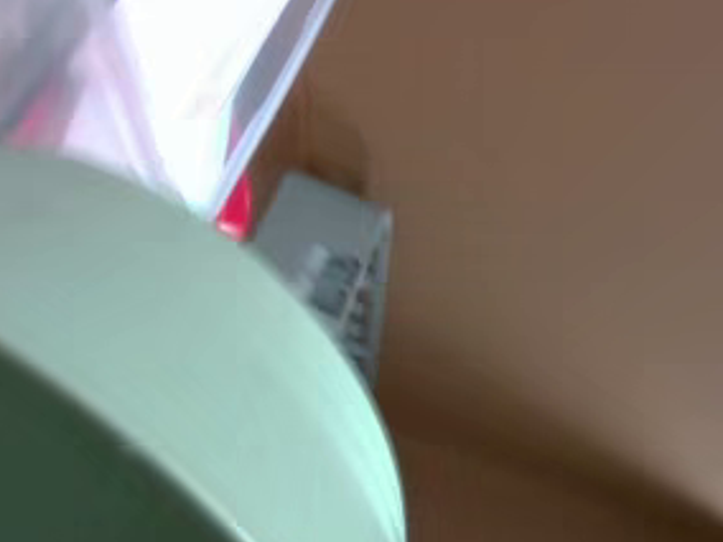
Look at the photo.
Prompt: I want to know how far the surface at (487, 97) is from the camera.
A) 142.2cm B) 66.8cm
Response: B

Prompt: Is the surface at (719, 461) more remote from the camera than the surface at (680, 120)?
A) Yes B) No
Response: A

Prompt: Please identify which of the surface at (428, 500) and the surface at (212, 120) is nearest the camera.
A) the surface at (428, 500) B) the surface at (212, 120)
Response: B

